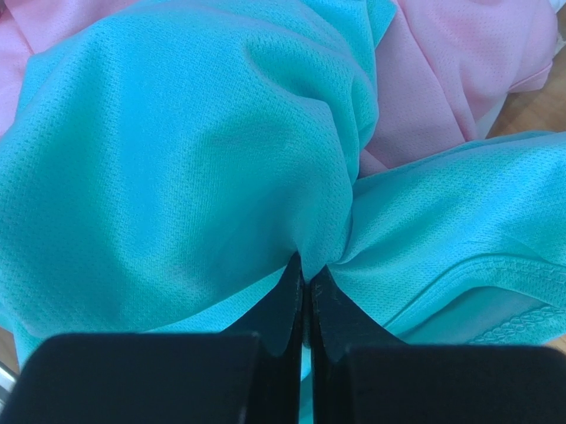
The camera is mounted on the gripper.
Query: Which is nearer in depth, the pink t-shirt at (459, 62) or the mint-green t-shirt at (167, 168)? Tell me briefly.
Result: Closer: the mint-green t-shirt
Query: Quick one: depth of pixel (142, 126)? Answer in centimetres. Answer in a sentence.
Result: It's 12.4 cm away.
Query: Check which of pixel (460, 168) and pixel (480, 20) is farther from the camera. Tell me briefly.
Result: Pixel (480, 20), I'd say.
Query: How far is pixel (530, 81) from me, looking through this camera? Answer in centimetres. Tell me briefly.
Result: Somewhere near 18.8 cm.
